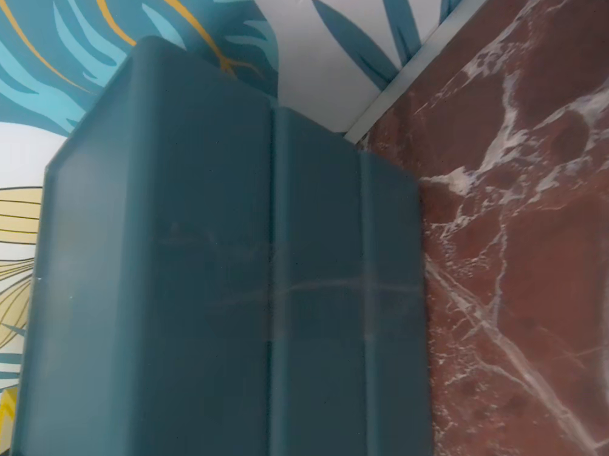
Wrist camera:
Work out which of the surface at (484, 332) and the surface at (105, 441) is closer to the camera.
[A] the surface at (484, 332) [B] the surface at (105, 441)
=> B
Is the surface at (104, 120) less than 50 cm away from where the picture was taken?
[A] No [B] Yes
=> B
Depth estimate for the surface at (445, 342), please.
[A] 30 cm [B] 65 cm [C] 14 cm
=> A
How far into the scene is the surface at (252, 199), counting from the camera?
[A] 20 cm [B] 33 cm [C] 55 cm
=> A
